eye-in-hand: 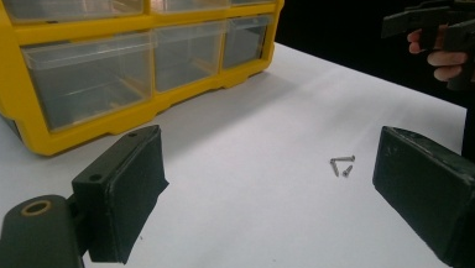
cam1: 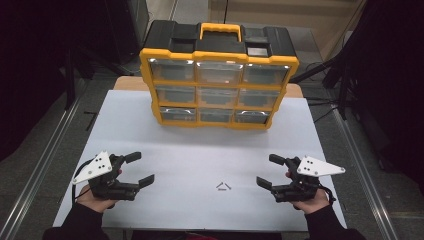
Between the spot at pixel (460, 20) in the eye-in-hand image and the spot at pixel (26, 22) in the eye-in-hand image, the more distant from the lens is the spot at pixel (460, 20) in the eye-in-hand image.
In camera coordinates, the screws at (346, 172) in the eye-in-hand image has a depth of 30.0 cm.
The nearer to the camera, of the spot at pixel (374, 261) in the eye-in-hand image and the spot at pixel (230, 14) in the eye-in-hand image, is the spot at pixel (374, 261) in the eye-in-hand image.
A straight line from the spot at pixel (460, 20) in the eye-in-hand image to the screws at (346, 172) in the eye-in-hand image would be 23.0 cm long.
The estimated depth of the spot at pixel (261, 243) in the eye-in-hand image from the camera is 21.5 cm.
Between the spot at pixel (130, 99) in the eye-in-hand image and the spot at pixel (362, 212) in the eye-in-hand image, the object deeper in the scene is the spot at pixel (130, 99) in the eye-in-hand image.
